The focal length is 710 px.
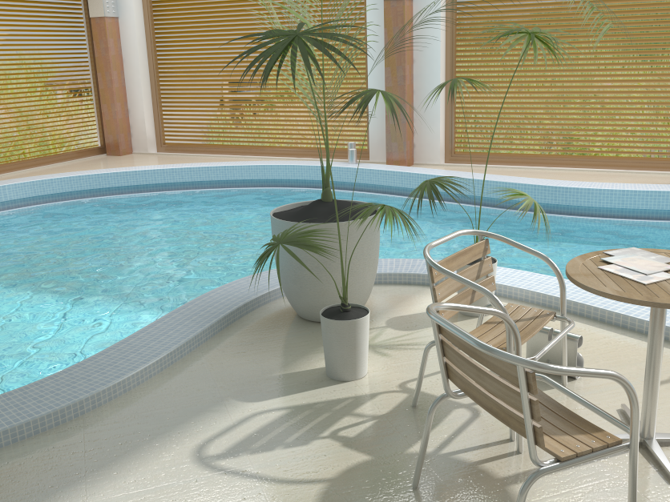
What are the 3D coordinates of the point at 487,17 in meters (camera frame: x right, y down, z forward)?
(2.04, -3.13, 9.43)

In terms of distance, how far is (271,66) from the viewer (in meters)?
2.72

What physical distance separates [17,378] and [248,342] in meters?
1.45

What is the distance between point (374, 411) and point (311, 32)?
66.5 inches

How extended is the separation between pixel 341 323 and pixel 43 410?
138 cm

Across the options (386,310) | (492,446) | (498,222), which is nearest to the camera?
(492,446)

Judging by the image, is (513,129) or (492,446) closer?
(492,446)

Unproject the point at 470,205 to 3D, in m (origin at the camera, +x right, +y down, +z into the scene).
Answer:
(1.62, -0.54, 8.42)

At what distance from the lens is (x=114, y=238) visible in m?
7.46

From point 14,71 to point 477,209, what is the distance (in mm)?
11755

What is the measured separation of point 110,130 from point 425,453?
10329mm

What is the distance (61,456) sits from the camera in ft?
9.62

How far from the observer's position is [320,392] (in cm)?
339

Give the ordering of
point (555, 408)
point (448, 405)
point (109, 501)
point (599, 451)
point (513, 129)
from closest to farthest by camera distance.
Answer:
point (599, 451) < point (555, 408) < point (109, 501) < point (448, 405) < point (513, 129)

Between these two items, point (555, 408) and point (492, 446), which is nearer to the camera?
point (555, 408)

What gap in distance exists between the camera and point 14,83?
10695 mm

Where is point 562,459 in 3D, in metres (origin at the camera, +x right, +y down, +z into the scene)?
(0.68, 0.63, 2.13)

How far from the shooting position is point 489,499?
8.34ft

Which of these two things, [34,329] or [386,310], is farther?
[34,329]

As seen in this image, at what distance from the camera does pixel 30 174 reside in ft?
33.3

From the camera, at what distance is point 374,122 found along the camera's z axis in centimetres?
1002

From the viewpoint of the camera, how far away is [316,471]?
2.76 m

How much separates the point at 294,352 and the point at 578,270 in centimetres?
168
